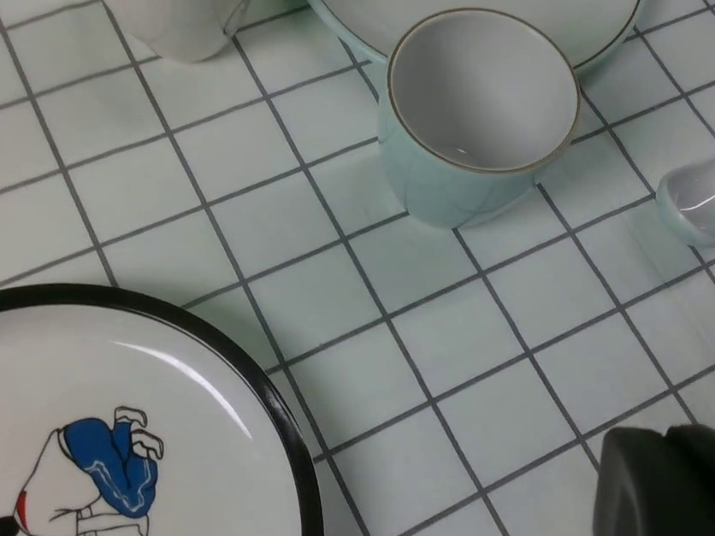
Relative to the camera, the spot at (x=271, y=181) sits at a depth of 344 mm.
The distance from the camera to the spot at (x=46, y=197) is 329 mm.
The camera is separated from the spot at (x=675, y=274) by 349 mm.
